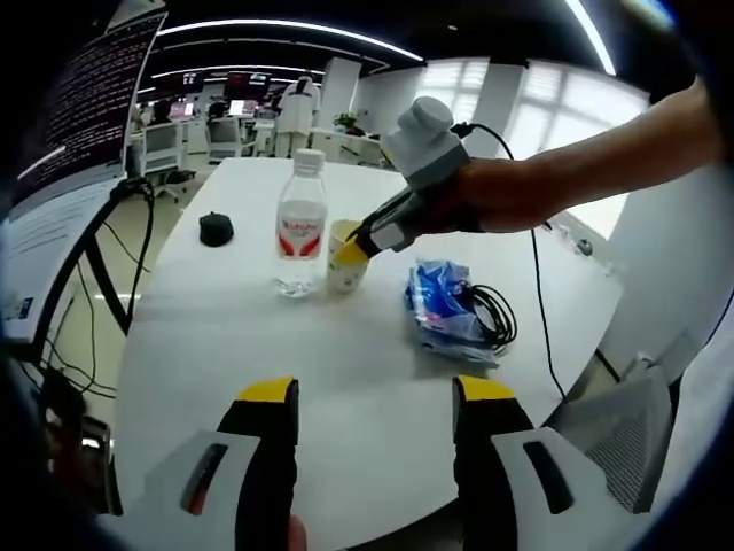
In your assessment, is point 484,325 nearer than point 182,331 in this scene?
No

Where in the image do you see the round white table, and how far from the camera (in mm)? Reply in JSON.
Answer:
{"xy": [229, 356], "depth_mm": 206}

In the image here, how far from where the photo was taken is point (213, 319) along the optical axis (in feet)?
0.767

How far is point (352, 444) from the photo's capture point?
17.3 centimetres

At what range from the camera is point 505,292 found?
45.2cm

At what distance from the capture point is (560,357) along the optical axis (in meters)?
0.322

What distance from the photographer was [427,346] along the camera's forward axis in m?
0.265

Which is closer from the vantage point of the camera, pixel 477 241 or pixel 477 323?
pixel 477 323

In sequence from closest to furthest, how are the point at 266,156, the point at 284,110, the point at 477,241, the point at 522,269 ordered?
the point at 522,269 < the point at 477,241 < the point at 284,110 < the point at 266,156

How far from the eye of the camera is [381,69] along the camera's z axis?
469.8cm

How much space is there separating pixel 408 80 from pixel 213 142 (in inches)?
174.58

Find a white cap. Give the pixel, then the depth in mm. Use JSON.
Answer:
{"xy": [309, 162], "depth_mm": 216}

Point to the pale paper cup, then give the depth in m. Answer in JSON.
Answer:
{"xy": [344, 261], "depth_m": 0.254}

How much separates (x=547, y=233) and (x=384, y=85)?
589.7 cm

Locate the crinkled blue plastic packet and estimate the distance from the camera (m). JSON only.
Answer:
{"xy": [444, 305], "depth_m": 0.313}

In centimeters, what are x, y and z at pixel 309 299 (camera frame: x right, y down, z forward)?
(-8.6, 3.3, 30.6)

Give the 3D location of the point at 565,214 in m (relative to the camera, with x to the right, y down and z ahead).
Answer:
(2.010, -0.625, 1.923)

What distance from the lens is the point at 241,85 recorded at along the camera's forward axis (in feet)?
6.736

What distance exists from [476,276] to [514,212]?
318mm

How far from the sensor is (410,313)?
0.332 m

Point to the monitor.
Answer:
(87, 109)

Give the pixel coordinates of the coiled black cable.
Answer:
(496, 311)

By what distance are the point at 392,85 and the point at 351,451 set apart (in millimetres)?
6482
